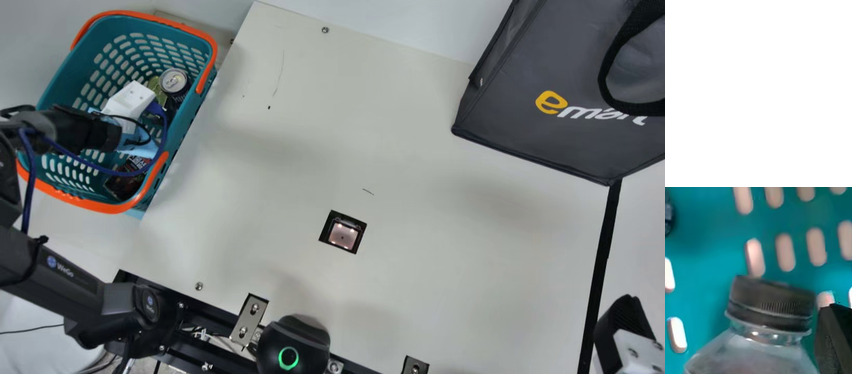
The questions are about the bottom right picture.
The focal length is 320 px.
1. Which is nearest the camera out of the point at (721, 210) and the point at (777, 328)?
The point at (777, 328).
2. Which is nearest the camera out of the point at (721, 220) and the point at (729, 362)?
The point at (729, 362).
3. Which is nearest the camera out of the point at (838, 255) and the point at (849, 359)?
The point at (849, 359).
